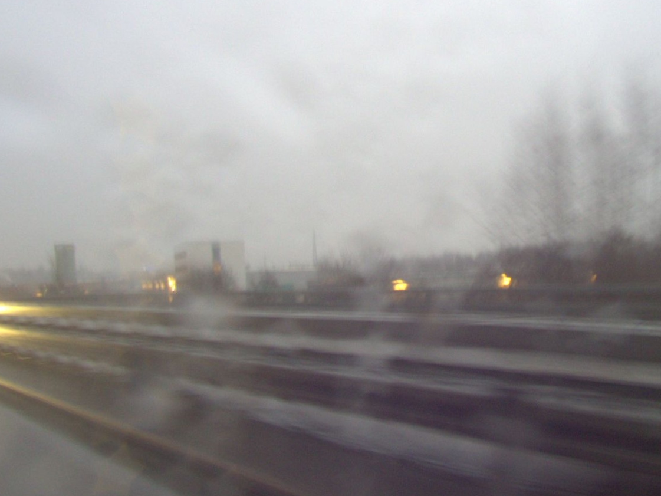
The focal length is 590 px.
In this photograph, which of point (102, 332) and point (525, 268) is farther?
point (525, 268)

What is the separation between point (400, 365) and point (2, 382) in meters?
6.50

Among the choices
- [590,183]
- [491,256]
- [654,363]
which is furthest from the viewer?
[491,256]

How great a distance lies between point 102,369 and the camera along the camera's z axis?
963cm

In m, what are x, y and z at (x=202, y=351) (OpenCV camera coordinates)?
(-1.57, 1.26, 7.59)

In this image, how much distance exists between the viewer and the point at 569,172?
20.6m

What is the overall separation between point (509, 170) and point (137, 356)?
1781cm

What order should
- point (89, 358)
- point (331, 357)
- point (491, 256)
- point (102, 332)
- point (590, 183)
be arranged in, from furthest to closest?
point (491, 256), point (590, 183), point (331, 357), point (102, 332), point (89, 358)

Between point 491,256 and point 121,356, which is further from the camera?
point 491,256

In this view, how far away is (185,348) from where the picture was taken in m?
8.37

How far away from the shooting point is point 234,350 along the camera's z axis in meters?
7.51

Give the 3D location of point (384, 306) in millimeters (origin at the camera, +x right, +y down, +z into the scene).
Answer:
(1693, 1787, 18137)

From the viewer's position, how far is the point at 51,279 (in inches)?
2291

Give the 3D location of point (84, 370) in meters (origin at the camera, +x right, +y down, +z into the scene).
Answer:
(-4.24, 2.09, 10.84)

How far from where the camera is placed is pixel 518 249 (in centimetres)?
2380

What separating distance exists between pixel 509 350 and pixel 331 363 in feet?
25.4

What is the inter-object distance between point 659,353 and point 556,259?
18.9m

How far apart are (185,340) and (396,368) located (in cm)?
395

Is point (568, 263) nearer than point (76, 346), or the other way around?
point (76, 346)

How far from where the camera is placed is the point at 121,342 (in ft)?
31.0

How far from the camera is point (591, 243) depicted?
20.4 m

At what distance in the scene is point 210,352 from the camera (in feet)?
24.1

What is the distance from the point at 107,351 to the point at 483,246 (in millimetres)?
16123
